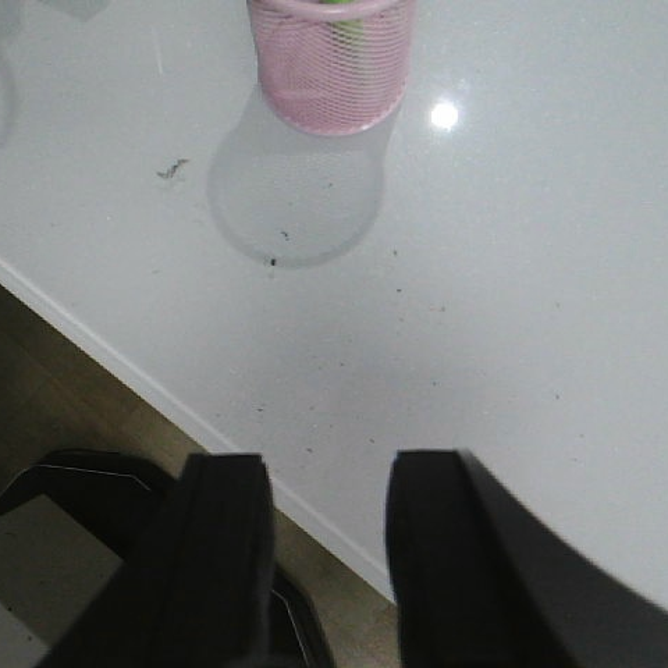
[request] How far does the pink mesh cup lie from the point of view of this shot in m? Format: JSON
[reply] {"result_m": 0.314}
